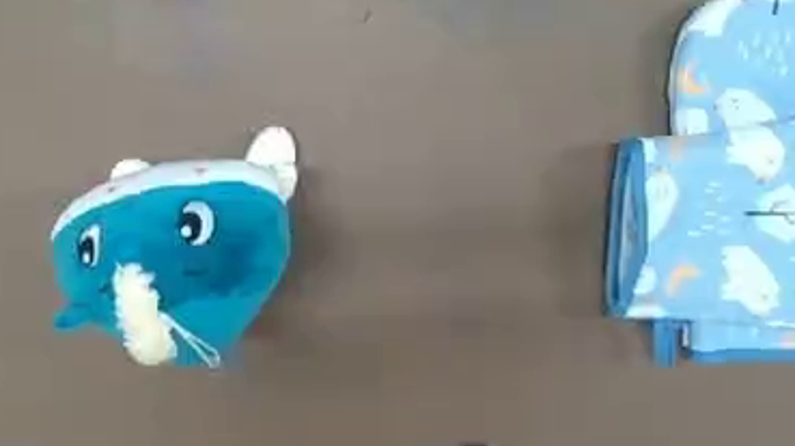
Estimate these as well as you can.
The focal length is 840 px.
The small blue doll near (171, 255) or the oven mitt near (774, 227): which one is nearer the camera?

Should be the small blue doll.

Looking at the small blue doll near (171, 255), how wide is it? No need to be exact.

I'd estimate 14 centimetres.

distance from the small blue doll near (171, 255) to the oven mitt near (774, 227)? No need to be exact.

They're about 41 centimetres apart.

